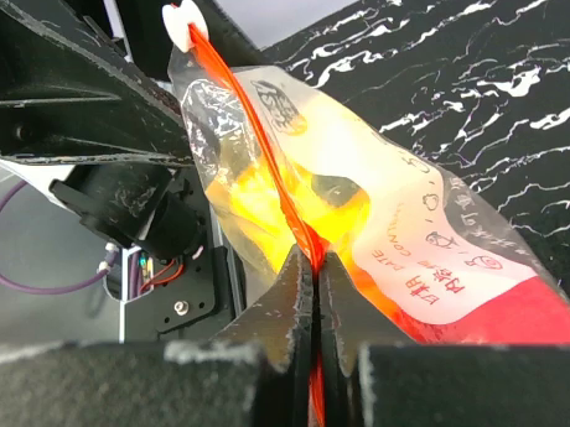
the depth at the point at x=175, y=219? 18.8 in from the camera.
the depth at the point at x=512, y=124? 16.6 in from the camera.
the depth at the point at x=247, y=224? 6.4 in from the camera.
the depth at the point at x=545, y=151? 15.5 in from the camera.
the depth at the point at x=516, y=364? 1.3 in from the camera.
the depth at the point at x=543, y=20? 18.1 in from the camera.
